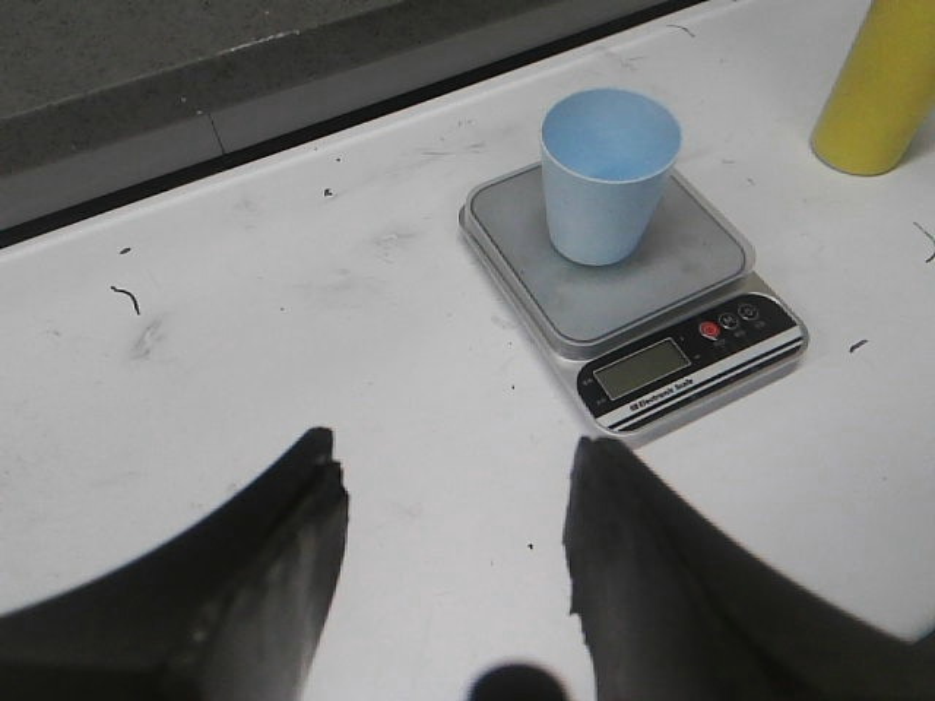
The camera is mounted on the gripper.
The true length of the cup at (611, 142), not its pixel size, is 10.0 cm.
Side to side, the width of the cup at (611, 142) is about 6.6 cm.
